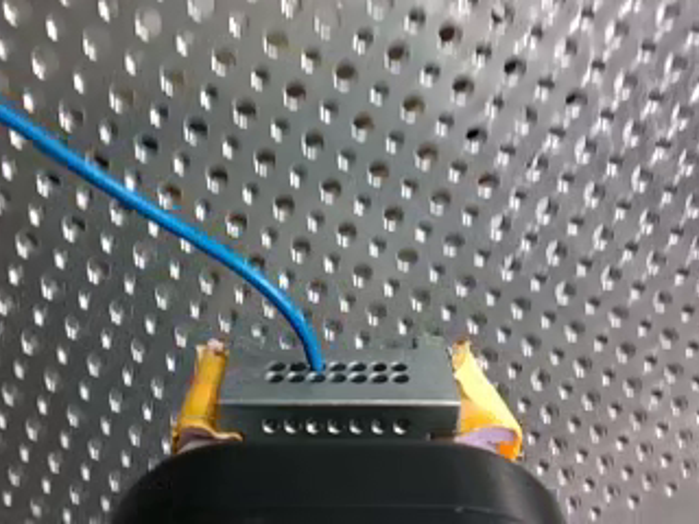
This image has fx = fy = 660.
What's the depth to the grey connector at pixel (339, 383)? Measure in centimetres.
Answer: 11.4
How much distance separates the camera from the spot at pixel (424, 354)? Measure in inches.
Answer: 4.9
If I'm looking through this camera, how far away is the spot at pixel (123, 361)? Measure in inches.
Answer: 11.0
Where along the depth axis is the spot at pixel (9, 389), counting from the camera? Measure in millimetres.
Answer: 281
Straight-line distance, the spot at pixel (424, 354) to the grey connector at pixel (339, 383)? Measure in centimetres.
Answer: 1.9
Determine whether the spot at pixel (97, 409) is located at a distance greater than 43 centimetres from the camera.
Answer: no
